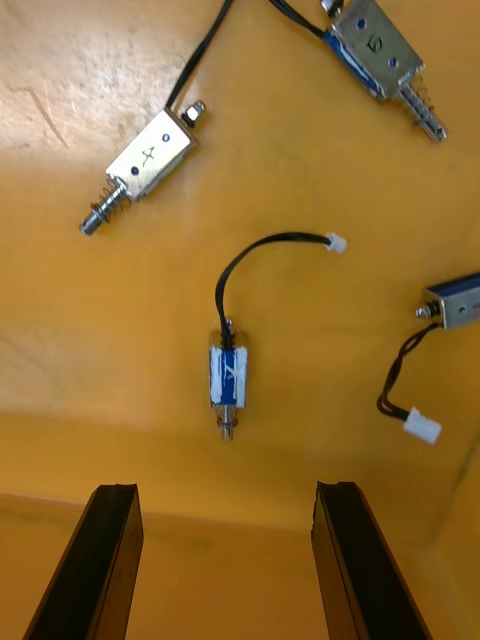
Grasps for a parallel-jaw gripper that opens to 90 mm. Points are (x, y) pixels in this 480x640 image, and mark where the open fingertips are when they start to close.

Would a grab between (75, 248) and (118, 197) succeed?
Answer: No

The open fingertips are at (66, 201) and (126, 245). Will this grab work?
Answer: Yes

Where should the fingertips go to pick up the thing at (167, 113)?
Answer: [[104, 128], [179, 208]]

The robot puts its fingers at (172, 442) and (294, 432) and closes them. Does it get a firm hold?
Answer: No

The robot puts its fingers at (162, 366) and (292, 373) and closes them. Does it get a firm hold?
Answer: Yes

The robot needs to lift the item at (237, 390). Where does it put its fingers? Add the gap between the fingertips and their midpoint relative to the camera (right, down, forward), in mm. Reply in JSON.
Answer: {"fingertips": [[184, 365], [271, 365]], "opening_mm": 37, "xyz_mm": [-1, 24, 170]}

